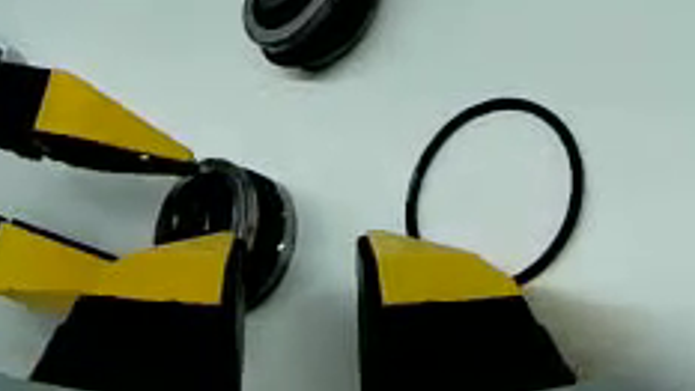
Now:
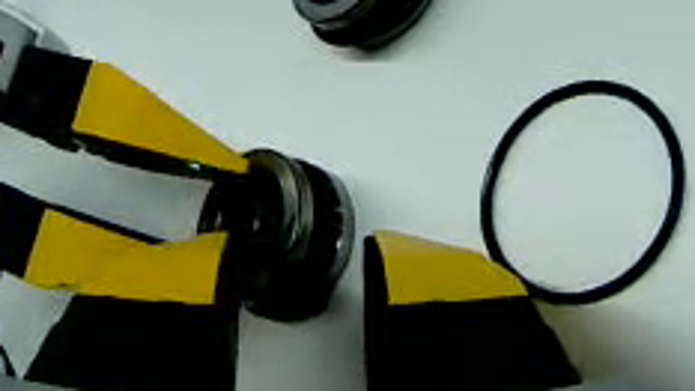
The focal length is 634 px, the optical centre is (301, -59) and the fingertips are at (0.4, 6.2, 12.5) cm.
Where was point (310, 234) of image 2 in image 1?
[255, 239]
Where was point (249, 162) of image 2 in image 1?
[204, 169]
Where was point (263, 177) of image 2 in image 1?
[217, 184]
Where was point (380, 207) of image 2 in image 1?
[319, 212]
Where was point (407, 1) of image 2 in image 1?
[346, 27]
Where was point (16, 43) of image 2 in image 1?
out of view
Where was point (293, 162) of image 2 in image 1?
[242, 172]
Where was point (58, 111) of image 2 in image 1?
[21, 116]
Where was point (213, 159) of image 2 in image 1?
[168, 154]
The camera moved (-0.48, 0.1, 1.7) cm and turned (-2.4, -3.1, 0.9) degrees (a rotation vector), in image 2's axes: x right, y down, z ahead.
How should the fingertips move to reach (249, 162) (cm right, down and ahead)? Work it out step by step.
Same point in image 1: (204, 169)
Lens distortion: too large to triangulate
Depth ≈ 15.2 cm
Right of the camera ≈ -1.3 cm
Down from the camera ≈ 5.6 cm
From the fingertips = (right, down, depth) - fingertips = (-1.3, 5.6, 15.2) - (0.4, 6.2, 12.5) = (-1.7, -0.6, 2.7) cm
If I closed now, would that point be between the fingertips? no
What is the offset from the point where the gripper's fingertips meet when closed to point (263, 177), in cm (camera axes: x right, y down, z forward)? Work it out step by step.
Same point in image 1: (217, 184)
Lens distortion: too large to triangulate
Depth ≈ 14.5 cm
Right of the camera ≈ -0.9 cm
Down from the camera ≈ 5.7 cm
From the fingertips = (right, down, depth) - fingertips = (-0.9, 5.7, 14.5) - (0.4, 6.2, 12.5) = (-1.3, -0.5, 2.0) cm
If I closed now, would that point be between the fingertips? no
